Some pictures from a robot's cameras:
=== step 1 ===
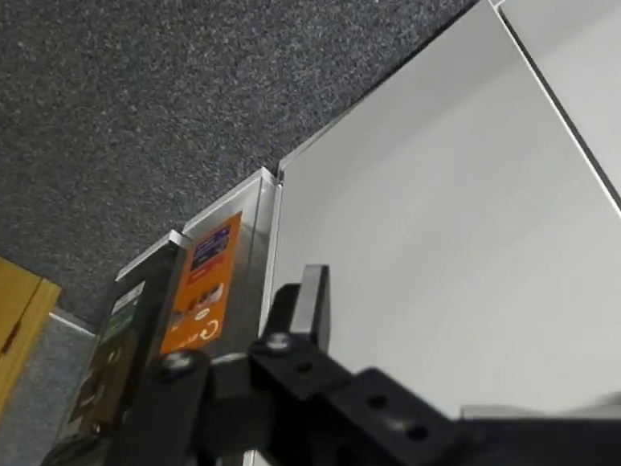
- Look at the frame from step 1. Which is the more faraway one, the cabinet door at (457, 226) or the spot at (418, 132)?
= spot at (418, 132)
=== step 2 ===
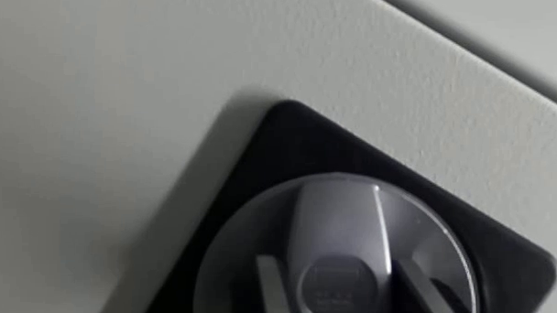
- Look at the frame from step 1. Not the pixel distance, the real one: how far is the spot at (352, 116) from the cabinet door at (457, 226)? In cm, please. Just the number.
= 54.9
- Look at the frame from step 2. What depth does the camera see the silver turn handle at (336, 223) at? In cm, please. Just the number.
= 17.0
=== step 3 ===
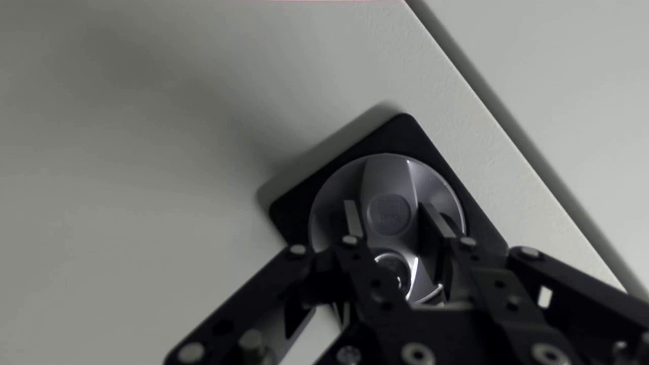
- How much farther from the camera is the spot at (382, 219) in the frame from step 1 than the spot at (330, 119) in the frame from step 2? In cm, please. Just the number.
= 76.6
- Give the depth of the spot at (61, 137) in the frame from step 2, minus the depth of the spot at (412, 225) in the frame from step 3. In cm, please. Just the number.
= 2.5
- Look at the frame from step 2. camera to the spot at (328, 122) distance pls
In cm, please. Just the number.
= 18.3
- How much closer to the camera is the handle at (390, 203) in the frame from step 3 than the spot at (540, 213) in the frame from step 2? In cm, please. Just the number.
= 2.7
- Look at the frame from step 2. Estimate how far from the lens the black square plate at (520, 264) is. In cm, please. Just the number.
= 18.4
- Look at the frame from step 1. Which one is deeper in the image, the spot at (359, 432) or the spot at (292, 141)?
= spot at (292, 141)
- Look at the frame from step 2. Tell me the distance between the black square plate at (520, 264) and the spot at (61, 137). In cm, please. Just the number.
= 13.9
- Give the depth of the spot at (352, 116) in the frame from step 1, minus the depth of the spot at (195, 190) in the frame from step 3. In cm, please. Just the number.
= 108.8
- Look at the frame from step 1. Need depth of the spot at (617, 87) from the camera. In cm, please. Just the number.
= 71.7
